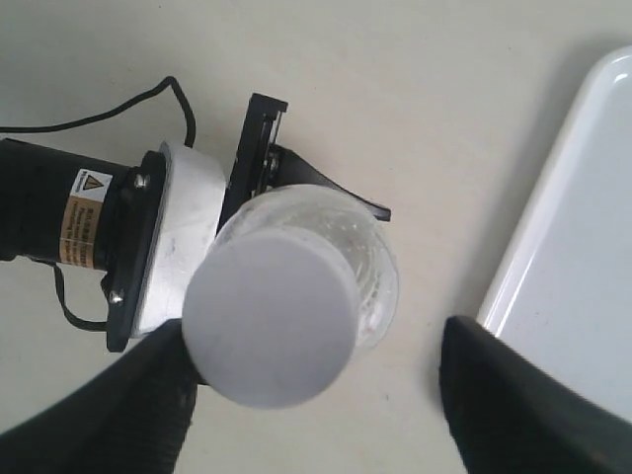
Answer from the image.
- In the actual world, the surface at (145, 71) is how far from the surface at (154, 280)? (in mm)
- 229 millimetres
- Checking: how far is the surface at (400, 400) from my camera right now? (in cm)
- 32.3 centimetres
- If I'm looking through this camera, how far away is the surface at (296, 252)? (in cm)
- 10.1 centimetres
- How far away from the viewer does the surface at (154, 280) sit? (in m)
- 0.177 metres
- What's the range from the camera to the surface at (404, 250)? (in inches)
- 12.6 inches
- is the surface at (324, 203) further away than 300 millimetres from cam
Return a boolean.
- false
